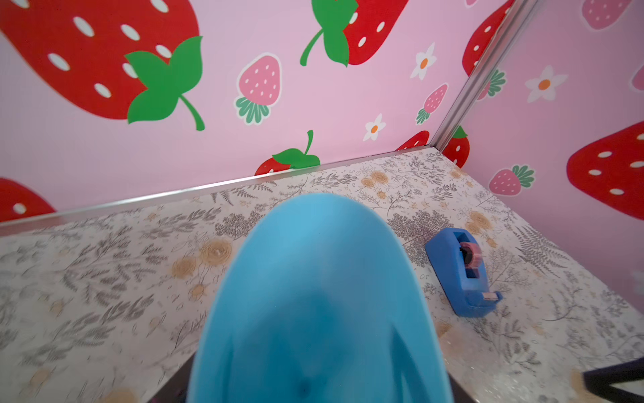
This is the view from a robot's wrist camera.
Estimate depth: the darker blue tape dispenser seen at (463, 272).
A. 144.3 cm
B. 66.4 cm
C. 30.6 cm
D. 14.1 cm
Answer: C
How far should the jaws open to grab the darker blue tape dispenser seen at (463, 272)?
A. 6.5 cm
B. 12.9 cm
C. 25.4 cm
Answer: A
